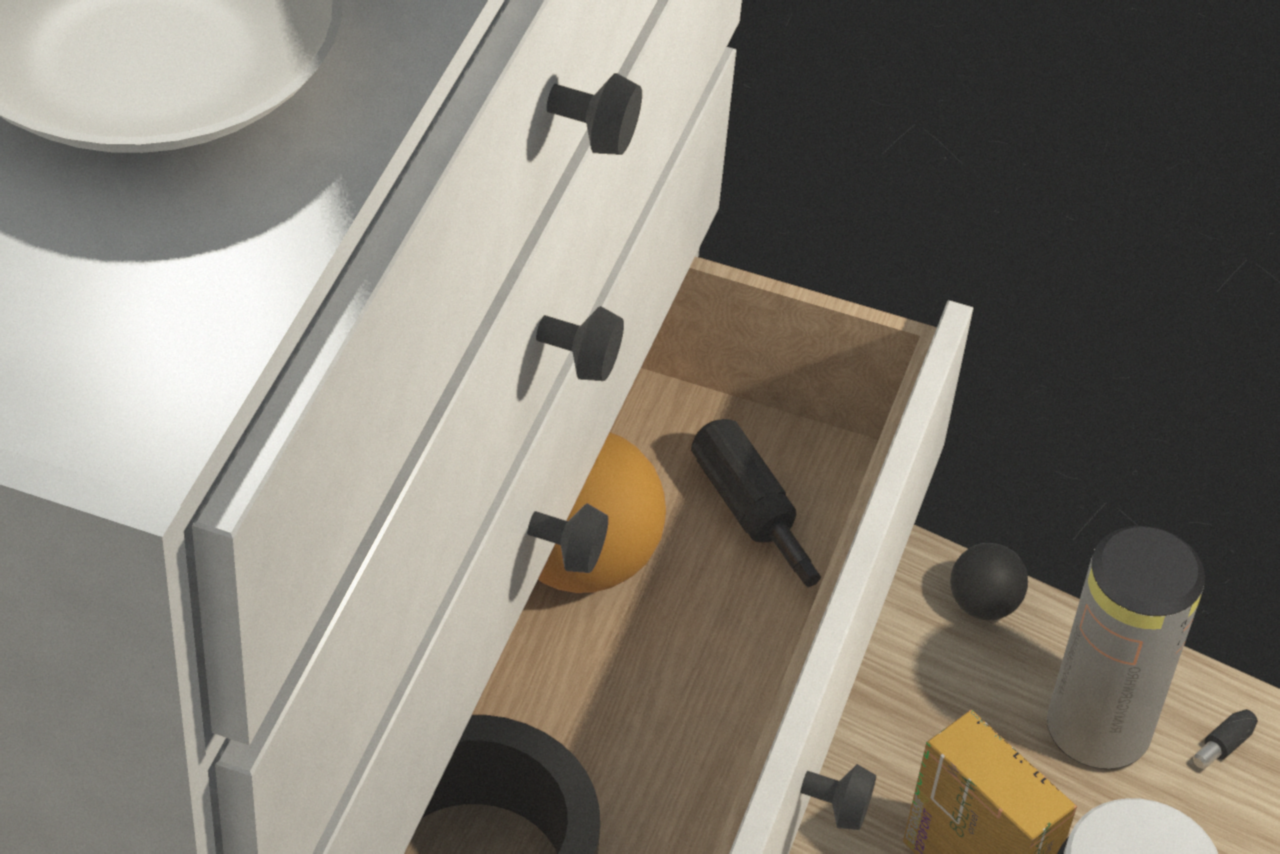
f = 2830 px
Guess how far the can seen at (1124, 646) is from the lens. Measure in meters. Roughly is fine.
Along the camera's viewing axis, the can seen at (1124, 646) is 1.3 metres out.

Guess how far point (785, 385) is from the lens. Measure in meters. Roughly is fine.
Along the camera's viewing axis, point (785, 385) is 1.4 metres out.

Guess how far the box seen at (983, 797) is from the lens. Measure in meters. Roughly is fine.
Along the camera's viewing axis, the box seen at (983, 797) is 1.3 metres out.

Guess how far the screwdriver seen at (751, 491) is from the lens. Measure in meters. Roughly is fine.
Along the camera's viewing axis, the screwdriver seen at (751, 491) is 1.3 metres out.

